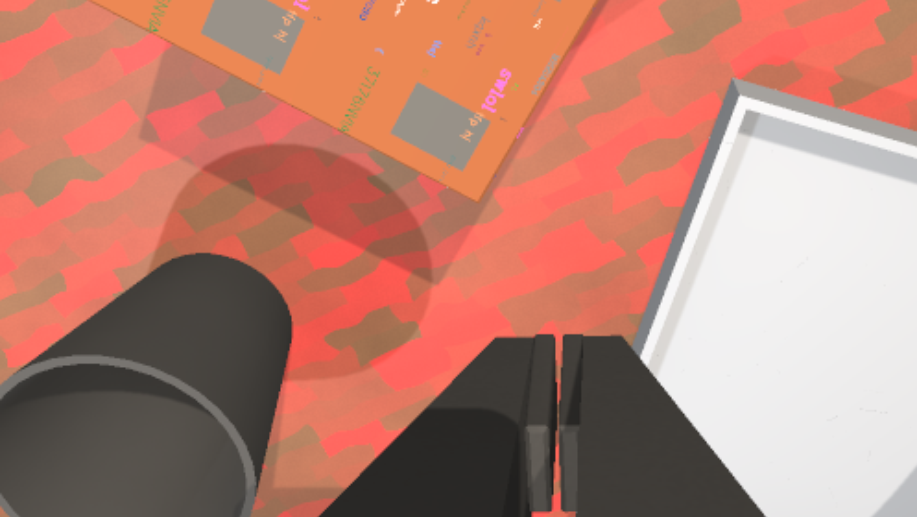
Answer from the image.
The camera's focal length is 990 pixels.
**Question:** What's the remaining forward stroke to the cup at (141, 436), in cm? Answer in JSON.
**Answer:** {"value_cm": 20.0}

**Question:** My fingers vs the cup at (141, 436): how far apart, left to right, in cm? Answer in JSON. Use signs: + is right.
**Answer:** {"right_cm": -16.5}

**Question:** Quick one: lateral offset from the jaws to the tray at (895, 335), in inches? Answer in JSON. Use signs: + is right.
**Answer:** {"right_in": 4.9}

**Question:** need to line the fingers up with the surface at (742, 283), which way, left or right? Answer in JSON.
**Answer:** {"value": "right"}

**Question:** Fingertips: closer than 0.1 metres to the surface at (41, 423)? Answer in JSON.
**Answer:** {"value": false}

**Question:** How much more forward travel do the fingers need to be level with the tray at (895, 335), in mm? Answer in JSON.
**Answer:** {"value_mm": 237}

